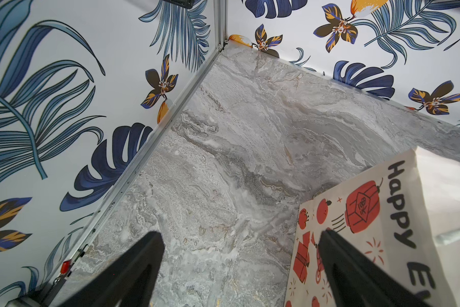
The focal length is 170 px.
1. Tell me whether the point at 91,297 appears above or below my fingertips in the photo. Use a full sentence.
The point at 91,297 appears below the fingertips in the photo.
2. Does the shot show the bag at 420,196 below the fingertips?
No.
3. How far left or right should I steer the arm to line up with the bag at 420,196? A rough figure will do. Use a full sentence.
Measured sideways from the fingers, the position of the bag at 420,196 is 14 centimetres to the right.
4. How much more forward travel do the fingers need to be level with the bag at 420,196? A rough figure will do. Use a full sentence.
In the gripper's forward direction, the gap from the tips to the bag at 420,196 measures 4 centimetres.
